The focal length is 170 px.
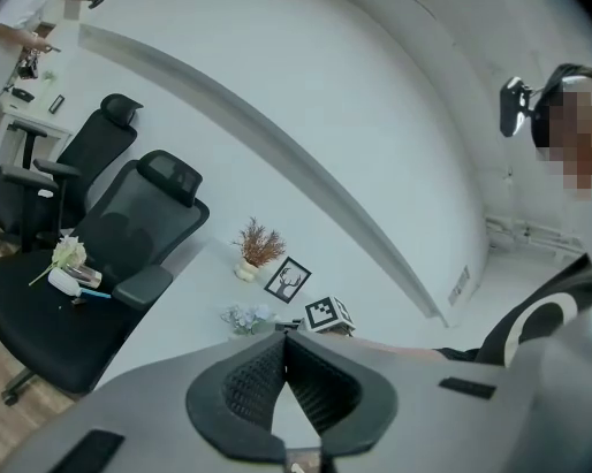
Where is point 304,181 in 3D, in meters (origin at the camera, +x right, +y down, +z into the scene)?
(0.058, -0.363, 1.122)

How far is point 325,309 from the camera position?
11.58 inches

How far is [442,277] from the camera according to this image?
161.0 centimetres

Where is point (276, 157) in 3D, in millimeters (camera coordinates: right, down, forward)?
(-114, -501, 1044)

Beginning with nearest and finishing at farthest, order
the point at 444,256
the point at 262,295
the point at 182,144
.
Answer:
1. the point at 262,295
2. the point at 182,144
3. the point at 444,256

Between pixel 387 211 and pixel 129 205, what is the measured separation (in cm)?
152.0

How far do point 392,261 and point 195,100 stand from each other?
193.9 centimetres

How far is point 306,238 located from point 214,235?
0.602m

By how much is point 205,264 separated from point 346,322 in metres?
0.542

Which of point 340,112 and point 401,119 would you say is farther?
point 401,119

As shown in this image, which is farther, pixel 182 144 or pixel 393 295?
pixel 393 295

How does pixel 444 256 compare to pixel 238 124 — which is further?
pixel 444 256

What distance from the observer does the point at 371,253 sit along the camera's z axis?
1.386 metres

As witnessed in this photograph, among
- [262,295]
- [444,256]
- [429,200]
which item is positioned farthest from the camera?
[444,256]

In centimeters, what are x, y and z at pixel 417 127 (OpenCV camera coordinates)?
(99.7, -90.8, 116.2)

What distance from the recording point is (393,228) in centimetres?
122.3

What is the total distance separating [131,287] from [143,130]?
107.4 cm

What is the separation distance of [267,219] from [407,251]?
114.9 centimetres

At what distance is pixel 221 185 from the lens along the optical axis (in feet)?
3.165

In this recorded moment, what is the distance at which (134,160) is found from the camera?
2.040 feet

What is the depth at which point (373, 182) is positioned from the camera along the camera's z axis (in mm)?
1104

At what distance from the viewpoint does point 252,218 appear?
3.459ft

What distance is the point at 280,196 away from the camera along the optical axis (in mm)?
1089
